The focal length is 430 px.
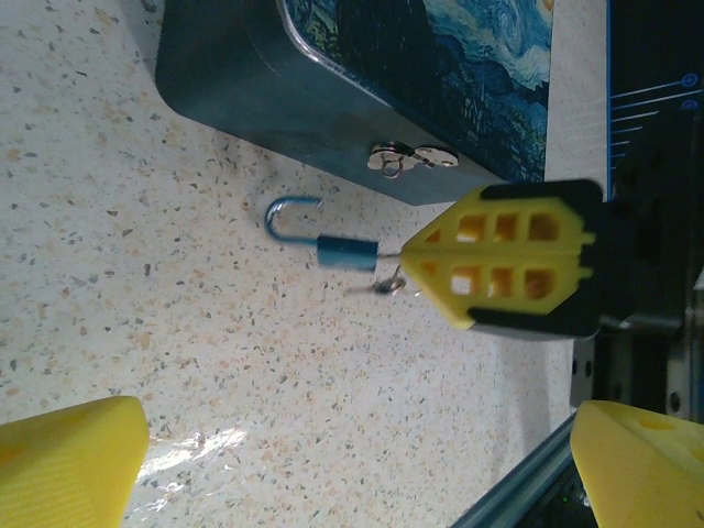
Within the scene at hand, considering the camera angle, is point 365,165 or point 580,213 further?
point 365,165

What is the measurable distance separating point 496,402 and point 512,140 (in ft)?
0.78

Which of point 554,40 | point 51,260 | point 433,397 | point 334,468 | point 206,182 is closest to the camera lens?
point 51,260

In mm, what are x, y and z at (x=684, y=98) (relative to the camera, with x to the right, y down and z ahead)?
(475, -236, 605)

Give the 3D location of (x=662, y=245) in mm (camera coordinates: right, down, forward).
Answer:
(93, -5, 127)

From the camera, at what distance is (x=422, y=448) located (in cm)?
27.3

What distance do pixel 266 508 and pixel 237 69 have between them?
0.17 m

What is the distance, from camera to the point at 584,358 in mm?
170

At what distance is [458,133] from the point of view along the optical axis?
157 mm

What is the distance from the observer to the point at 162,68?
0.480 feet

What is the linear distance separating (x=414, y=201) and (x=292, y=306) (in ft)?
0.33

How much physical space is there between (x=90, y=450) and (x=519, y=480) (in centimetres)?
40.4

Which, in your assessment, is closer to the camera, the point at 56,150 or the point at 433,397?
the point at 56,150

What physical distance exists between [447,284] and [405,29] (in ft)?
0.28

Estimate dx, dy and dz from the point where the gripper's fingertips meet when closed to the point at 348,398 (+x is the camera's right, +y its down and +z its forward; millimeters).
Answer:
(-3, 36, 129)

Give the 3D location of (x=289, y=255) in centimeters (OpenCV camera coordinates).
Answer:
(-2.8, -0.3, 19.4)

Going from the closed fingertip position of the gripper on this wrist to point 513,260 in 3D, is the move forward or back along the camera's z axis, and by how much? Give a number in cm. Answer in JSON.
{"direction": "forward", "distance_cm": 4.9}

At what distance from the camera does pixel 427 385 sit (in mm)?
276

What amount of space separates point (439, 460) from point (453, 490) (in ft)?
0.11

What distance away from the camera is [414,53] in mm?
136

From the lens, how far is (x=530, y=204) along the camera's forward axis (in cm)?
14.4

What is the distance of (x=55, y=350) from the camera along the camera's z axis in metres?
0.13

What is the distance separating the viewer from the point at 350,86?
11.9cm

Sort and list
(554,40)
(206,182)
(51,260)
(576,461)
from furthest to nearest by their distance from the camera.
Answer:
(554,40), (206,182), (51,260), (576,461)

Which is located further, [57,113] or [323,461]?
[323,461]

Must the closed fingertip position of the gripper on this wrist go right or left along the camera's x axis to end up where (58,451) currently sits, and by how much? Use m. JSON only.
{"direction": "left", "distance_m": 0.048}

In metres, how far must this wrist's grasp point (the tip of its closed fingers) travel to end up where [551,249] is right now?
0.09
